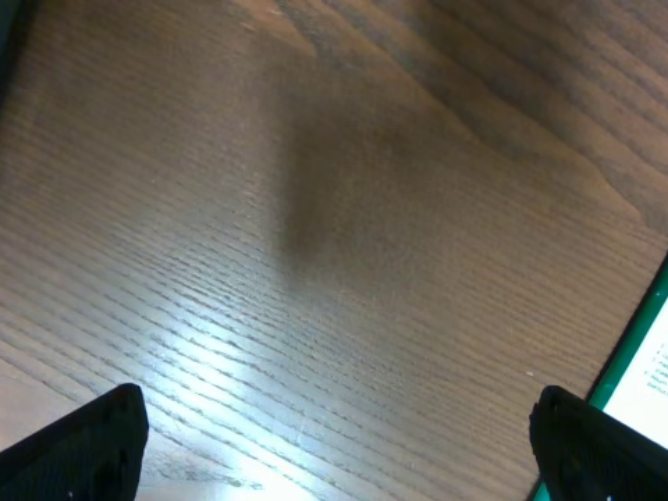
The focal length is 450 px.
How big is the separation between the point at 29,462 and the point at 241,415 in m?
0.146

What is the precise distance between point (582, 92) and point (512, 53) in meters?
0.035

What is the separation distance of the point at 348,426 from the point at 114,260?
0.127m

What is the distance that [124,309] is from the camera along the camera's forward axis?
19.8cm

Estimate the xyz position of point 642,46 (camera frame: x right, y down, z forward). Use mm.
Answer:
(133, -88, 193)

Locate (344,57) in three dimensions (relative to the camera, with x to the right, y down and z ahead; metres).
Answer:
(0.005, -0.082, 0.191)

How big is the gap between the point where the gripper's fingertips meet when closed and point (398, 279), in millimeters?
110

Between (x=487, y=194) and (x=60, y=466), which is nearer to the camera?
(x=60, y=466)

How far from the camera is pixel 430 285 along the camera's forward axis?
0.655 ft

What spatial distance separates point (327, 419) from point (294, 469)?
2.8 centimetres

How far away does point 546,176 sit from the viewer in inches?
7.74

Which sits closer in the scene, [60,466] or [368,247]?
[60,466]

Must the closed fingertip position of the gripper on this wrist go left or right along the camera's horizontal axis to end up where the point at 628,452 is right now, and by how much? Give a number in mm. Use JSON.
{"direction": "right", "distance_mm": 43}

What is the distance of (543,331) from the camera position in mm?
202

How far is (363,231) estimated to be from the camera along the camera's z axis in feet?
0.647

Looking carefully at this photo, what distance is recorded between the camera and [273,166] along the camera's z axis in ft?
0.637

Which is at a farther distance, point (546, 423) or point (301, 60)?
point (301, 60)

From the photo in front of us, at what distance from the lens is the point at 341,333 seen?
20.1 cm

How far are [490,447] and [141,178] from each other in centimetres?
19.7

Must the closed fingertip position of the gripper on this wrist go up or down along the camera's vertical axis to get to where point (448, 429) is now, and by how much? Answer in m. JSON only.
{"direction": "down", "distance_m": 0.048}

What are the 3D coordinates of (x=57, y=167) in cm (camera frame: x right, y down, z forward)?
(-11.8, -3.5, 19.2)

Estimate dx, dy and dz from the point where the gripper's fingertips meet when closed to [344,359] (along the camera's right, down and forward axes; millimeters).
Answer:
(5, 15, 107)

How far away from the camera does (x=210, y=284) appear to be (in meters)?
0.198

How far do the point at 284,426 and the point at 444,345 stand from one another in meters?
0.081

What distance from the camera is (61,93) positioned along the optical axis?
19.0cm
